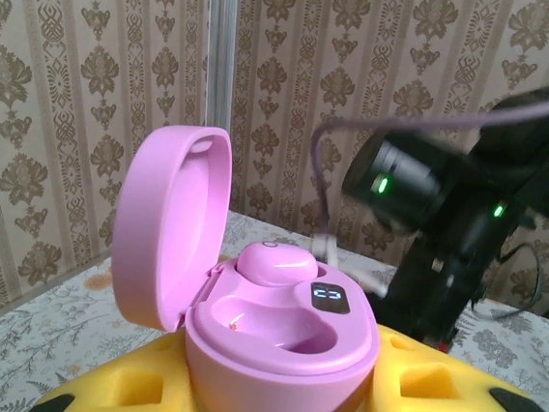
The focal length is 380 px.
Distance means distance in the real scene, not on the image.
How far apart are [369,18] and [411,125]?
1.586 feet

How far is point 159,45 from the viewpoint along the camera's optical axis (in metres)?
0.662

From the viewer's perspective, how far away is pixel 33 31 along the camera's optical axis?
0.472 metres

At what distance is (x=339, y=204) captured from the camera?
0.791 meters

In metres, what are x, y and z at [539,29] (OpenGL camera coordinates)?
(0.390, 0.259, -0.553)

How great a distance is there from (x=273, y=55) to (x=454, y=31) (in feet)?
1.079

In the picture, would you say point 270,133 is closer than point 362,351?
No

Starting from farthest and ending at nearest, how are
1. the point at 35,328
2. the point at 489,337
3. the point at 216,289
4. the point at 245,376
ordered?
the point at 489,337 → the point at 35,328 → the point at 216,289 → the point at 245,376

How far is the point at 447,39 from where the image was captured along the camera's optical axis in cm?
61.0

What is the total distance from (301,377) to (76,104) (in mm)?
598

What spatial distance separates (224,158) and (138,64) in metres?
0.599

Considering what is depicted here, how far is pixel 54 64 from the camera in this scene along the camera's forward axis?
507 millimetres

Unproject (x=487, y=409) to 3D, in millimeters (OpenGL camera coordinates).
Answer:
(35, -34, -61)

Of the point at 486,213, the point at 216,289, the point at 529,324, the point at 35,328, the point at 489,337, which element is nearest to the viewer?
the point at 216,289

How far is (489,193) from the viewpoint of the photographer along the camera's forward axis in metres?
0.261

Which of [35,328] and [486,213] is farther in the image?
[35,328]

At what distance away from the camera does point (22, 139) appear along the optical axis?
0.496m

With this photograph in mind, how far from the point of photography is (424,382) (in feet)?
0.243

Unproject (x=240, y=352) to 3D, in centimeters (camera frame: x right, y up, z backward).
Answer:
(-0.6, -2.6, -6.7)

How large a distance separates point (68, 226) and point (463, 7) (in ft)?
2.340

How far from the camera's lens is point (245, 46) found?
77.4 cm

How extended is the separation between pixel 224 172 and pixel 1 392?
443 mm

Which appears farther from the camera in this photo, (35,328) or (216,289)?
(35,328)
